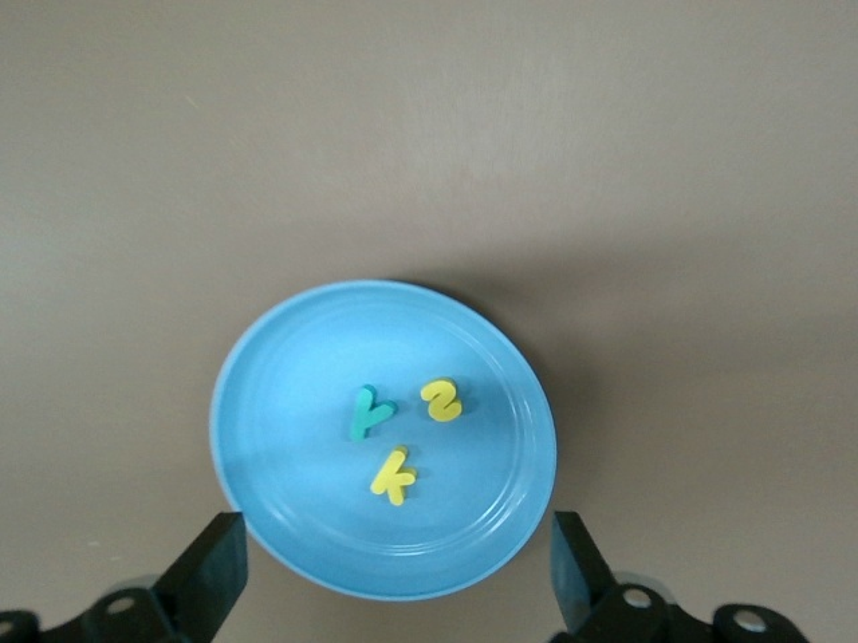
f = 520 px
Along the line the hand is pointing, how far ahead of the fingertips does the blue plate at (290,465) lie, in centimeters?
about 15 cm
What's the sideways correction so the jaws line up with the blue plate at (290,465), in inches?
left: 3 in
